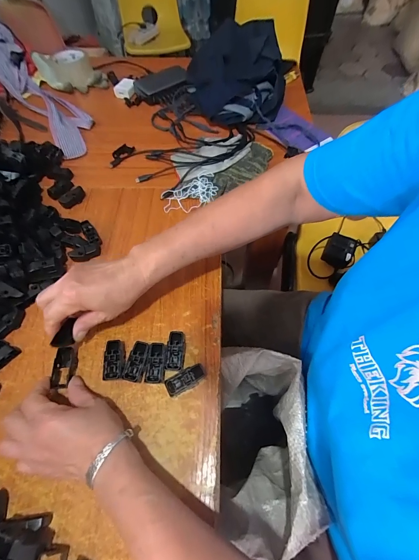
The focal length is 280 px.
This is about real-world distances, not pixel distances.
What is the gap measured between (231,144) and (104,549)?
2.024ft

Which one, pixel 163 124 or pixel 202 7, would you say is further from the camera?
pixel 202 7

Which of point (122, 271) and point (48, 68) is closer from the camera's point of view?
point (122, 271)

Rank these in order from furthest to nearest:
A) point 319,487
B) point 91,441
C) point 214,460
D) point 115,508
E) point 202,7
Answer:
point 202,7 > point 319,487 > point 214,460 > point 91,441 > point 115,508

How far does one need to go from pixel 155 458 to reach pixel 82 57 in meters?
0.887

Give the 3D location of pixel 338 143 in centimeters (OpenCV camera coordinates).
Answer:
(14.1, -14.8, 30.2)

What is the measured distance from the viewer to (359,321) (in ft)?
0.893

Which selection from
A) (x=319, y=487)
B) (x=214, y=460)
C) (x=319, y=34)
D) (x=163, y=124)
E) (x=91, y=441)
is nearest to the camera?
(x=91, y=441)

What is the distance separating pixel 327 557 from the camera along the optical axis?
332mm

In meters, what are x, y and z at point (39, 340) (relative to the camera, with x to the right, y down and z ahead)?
(-0.233, 0.083, 0.395)

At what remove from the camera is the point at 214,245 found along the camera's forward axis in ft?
1.142

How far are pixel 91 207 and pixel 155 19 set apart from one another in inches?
79.78

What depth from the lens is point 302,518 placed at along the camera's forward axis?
1.060ft

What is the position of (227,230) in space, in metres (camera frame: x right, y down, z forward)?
(0.023, -0.060, 0.343)

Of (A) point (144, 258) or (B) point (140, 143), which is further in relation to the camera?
(B) point (140, 143)

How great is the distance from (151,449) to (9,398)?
0.193 m

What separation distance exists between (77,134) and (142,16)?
76.67 inches

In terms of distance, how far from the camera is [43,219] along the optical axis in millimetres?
463

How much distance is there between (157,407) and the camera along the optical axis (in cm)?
34.9

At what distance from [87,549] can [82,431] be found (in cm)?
12.2

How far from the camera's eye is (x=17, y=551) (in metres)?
0.261

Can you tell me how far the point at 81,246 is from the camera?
0.447 metres

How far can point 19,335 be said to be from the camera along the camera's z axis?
15.79 inches
